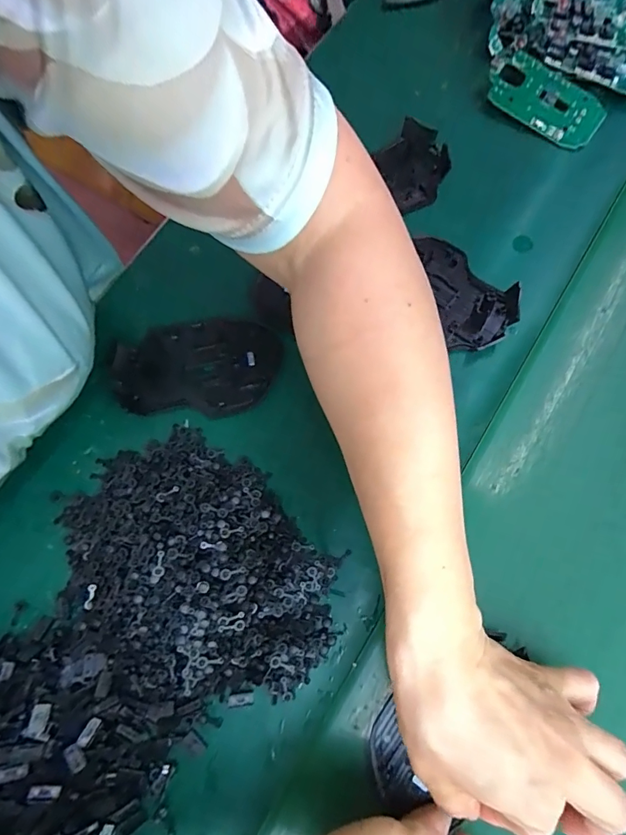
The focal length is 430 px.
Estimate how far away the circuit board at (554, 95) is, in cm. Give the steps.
Opposite edges: (490, 64), (597, 131)
True size ~ 10.2 cm
Size in pixels = sqrt((597 - 490)**2 + (131 - 64)**2) = 126 px
Distance from the camera = focal length * true size / size in pixels = 430 * 10.2 / 126 = 34.8 cm
